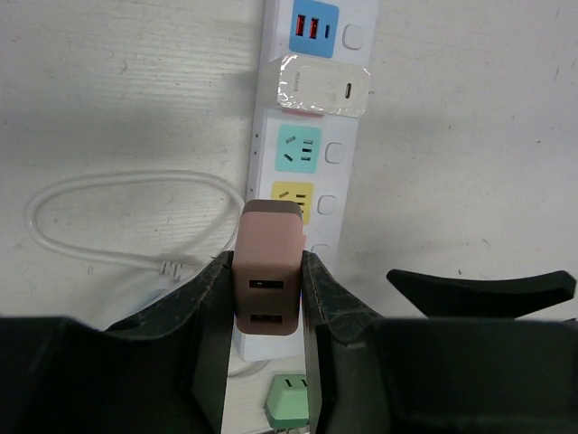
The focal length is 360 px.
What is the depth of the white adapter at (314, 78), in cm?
19.0
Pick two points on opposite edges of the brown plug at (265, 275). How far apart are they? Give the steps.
Actual size ≈ 5.5 cm
Endpoints: (262, 334), (271, 201)
Size in pixels = sqrt((271 - 262)^2 + (334 - 201)^2) = 133 px
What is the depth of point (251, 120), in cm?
27.9
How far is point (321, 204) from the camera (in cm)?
28.6
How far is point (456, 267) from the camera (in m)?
0.401
